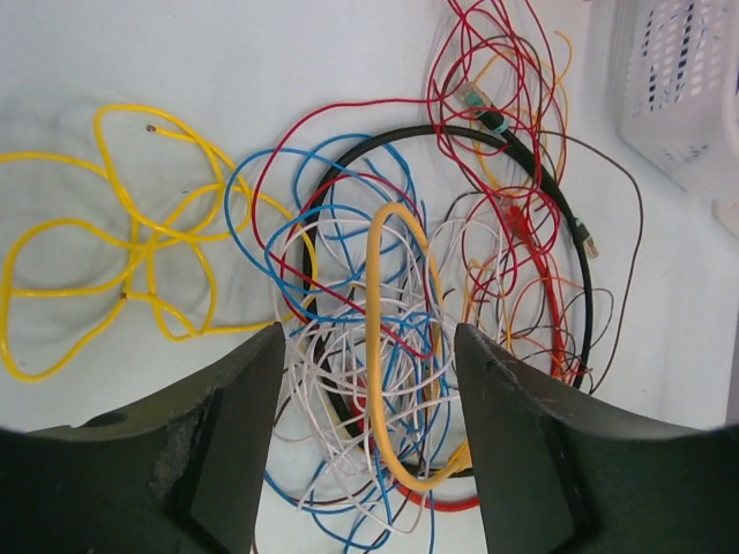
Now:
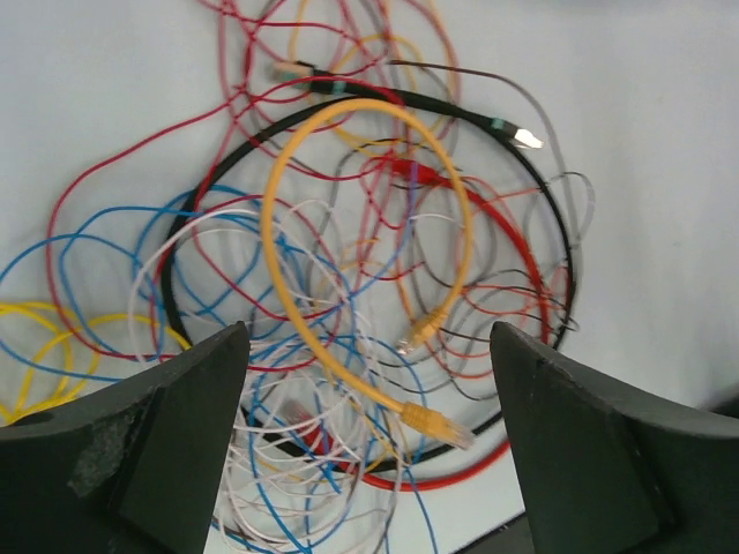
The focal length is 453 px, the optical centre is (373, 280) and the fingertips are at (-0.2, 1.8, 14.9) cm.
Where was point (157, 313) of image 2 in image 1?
[302, 220]
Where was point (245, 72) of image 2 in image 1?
[447, 75]
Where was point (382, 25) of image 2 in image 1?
[542, 109]
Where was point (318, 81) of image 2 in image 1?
[490, 113]
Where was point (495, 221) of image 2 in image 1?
[548, 294]
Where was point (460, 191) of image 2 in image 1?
[536, 257]
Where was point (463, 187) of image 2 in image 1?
[539, 256]
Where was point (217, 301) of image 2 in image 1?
[350, 234]
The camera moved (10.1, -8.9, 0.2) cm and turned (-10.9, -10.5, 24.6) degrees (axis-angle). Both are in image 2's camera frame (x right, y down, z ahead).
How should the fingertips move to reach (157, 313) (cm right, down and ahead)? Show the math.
In image 1: (302, 220)
Lens distortion: small
Corrected for the turn = (302, 220) rotated by (10.9, 10.5, -24.6) degrees = (345, 152)
Shift in x = 345 − 157 = 188 px
Pixels from centre = 345 − 373 = -28 px
Depth = (focal length × move right − pixels from centre × move ahead) ÷ shift = (453 × 10.1 − (-28) × 0.2) ÷ 188 = (4575.3 − (-5.6)) ÷ 188 = 4580.9 ÷ 188 = 24.4 cm
Right of the camera ≈ -11.8 cm
Down from the camera ≈ 1.8 cm
Offset = (right, down, depth) − fingertips = (-11.8, 1.8, 24.4) − (-0.2, 1.8, 14.9) = (-11.6, 0.0, 9.5) cm
Between the fingers? no
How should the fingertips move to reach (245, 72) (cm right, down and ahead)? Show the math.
In image 1: (447, 75)
Lens distortion: small
Corrected for the turn = (447, 75) rotated by (10.9, 10.5, -24.6) degrees = (419, -81)
Shift in x = 419 − 245 = 174 px
Pixels from centre = 419 − 373 = 46 px
Depth = (focal length × move right − pixels from centre × move ahead) ÷ shift = (453 × 10.1 − 46 × 0.2) ÷ 174 = (4575.3 − 9.2) ÷ 174 = 4566.1 ÷ 174 = 26.2 cm
Right of the camera = (x − centre x) × depth ÷ focal length = (245 − 373) × 26.2 ÷ 453 = -7.4 cm
Down from the camera = (y − centre y) × depth ÷ focal length = (72 − 280) × 26.2 ÷ 453 = -12.0 cm
Offset = (right, down, depth) − fingertips = (-7.4, -12.0, 26.2) − (-0.2, 1.8, 14.9) = (-7.2, -13.8, 11.3) cm
Between the fingers? no
